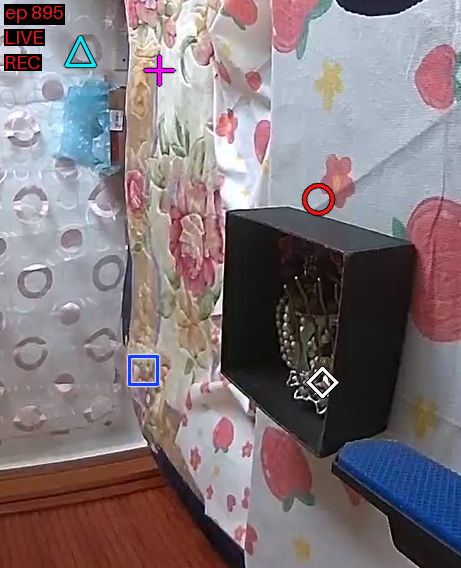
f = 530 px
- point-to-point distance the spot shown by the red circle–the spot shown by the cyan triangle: 1.90m
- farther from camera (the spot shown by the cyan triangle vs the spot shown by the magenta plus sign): the spot shown by the cyan triangle
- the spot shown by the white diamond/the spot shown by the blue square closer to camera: the spot shown by the white diamond
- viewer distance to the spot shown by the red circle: 0.36m
